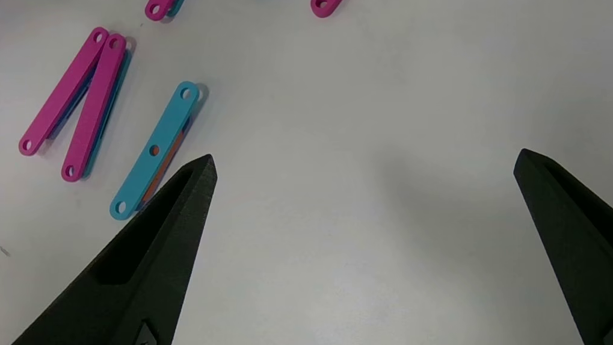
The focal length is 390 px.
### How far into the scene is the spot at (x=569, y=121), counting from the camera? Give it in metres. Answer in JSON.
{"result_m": 0.224}

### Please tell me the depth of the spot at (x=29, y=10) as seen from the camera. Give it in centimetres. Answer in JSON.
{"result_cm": 40.5}

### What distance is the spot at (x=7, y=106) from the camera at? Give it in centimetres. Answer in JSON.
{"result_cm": 39.0}

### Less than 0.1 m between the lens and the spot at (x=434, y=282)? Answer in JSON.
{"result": false}

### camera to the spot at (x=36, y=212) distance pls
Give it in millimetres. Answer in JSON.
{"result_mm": 353}

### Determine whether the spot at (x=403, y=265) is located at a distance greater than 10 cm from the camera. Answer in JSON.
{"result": true}

